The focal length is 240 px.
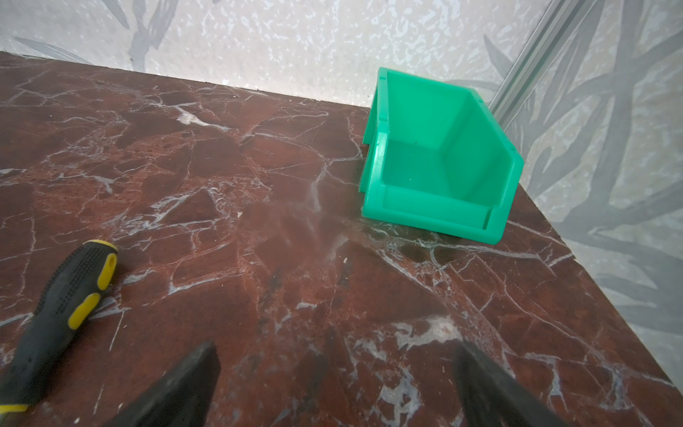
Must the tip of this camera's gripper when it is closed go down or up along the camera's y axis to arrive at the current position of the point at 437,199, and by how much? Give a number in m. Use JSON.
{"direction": "up", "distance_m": 0.062}

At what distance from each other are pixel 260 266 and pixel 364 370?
0.100 meters

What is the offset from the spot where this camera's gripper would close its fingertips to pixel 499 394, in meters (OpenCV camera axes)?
(0.048, -0.003, -0.027)

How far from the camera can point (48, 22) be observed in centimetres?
34.1

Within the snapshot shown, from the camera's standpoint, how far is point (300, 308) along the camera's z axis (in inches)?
6.78

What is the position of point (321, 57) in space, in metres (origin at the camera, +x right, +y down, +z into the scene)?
(-0.020, -0.231, 0.379)

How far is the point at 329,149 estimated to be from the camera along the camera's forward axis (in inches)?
11.89

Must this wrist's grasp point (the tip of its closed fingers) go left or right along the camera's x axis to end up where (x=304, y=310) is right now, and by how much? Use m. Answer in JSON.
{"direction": "left", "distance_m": 0.020}

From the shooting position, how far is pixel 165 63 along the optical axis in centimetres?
37.8

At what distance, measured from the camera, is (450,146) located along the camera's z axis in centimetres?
30.8

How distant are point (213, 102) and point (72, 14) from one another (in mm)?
235

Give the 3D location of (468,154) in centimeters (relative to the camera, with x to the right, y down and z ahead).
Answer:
(14.8, -6.1, 26.4)

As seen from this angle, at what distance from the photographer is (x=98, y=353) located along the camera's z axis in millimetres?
138

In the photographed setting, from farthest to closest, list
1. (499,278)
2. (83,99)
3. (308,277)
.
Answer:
(83,99), (499,278), (308,277)

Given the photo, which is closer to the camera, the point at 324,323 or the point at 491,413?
the point at 491,413

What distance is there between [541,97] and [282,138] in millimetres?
399

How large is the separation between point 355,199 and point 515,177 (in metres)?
0.140

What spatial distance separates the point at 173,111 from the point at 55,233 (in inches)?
7.15

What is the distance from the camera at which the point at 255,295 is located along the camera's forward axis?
0.173m

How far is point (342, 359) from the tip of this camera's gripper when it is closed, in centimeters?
7.2

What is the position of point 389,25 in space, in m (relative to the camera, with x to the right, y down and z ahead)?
(0.083, -0.260, 0.354)

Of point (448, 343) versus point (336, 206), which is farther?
point (336, 206)

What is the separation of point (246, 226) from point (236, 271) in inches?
1.60

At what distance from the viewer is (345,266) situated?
20.0 centimetres

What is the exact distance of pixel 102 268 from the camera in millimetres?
151

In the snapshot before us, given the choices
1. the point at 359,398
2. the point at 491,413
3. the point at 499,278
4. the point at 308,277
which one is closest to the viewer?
the point at 491,413

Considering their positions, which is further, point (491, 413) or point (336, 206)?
point (336, 206)
